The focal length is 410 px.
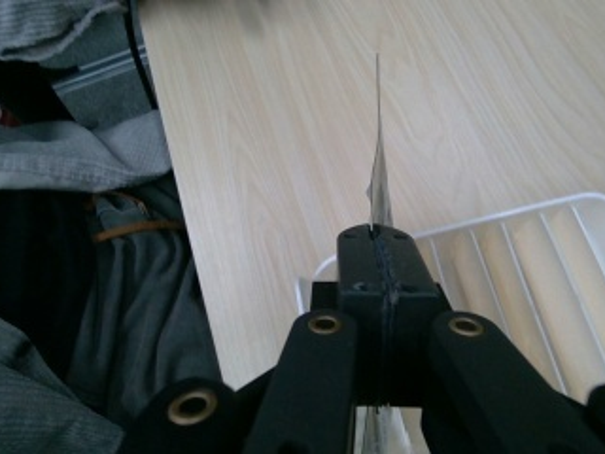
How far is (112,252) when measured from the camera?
18.53 inches

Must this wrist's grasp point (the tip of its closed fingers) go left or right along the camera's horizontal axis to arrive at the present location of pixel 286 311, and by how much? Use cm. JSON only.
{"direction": "left", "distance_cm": 2.9}

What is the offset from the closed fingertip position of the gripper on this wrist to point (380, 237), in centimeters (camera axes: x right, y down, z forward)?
(0.5, -0.4, 0.2)

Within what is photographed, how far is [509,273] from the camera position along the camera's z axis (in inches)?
12.44

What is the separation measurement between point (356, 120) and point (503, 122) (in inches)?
5.36

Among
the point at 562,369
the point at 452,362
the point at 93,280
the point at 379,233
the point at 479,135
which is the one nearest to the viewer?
the point at 452,362

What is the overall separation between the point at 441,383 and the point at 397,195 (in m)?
0.309

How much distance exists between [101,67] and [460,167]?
137.0 cm

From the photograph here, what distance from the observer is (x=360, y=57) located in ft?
1.373

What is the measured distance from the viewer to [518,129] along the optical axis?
359 mm

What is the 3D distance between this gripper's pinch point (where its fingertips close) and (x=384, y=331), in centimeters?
3.5

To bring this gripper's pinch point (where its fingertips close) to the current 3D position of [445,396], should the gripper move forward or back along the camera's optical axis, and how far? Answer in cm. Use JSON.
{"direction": "back", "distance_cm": 4.8}

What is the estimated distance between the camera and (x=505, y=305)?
30.9 centimetres

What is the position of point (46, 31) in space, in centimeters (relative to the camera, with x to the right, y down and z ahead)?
(-27.9, -21.4, 46.6)

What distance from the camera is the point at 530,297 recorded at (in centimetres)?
30.7

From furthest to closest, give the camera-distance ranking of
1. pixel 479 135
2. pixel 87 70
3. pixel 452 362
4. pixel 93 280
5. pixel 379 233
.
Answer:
pixel 87 70, pixel 93 280, pixel 479 135, pixel 379 233, pixel 452 362

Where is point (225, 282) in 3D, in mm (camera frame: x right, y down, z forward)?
(-66, 49, 367)

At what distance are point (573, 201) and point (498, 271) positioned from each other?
0.248ft

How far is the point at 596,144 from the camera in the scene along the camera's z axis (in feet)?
1.117

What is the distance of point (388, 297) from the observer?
0.257ft

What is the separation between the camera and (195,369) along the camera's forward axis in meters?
0.441

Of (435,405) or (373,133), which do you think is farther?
(373,133)

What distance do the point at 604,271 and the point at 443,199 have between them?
0.133 metres

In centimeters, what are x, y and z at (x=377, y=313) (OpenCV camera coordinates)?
(1.5, 1.7, 7.9)

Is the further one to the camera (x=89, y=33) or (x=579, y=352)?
(x=89, y=33)

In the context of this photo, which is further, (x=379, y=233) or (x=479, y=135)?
(x=479, y=135)

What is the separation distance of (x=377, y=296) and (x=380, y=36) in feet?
1.342
